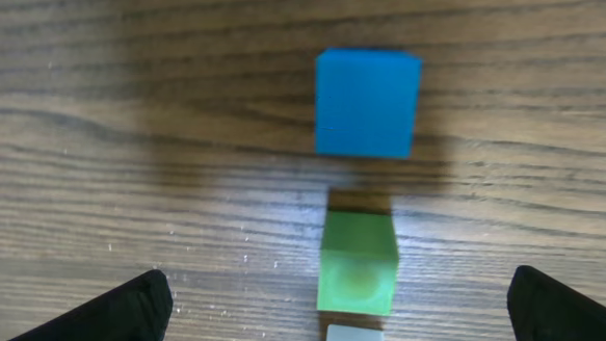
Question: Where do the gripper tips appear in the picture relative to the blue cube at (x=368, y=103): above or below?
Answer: The gripper tips appear below the blue cube at (x=368, y=103) in the picture.

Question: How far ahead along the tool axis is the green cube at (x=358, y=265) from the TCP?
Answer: Roughly 1.2 centimetres.

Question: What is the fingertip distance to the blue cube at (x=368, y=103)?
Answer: Something like 5.4 centimetres.

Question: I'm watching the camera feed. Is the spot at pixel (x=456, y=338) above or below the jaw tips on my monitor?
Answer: In the photo, the spot at pixel (x=456, y=338) is below the jaw tips.

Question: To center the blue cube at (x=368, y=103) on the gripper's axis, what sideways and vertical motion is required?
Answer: It's 0.9 centimetres right and 5.0 centimetres up in the gripper's frame.

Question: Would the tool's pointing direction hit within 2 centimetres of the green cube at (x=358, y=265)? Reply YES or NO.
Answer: YES

